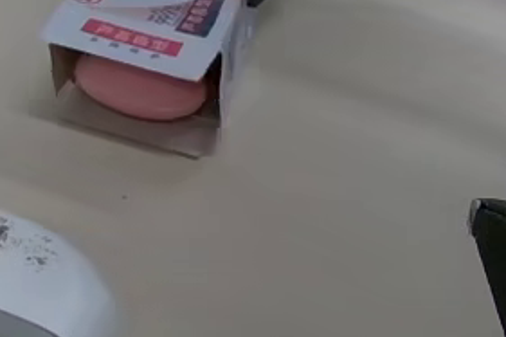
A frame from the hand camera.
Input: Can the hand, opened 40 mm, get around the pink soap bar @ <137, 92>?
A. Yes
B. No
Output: A.
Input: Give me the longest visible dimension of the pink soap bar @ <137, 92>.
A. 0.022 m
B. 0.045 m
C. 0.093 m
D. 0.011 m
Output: B.
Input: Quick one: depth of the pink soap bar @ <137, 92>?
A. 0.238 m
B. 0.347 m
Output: A.
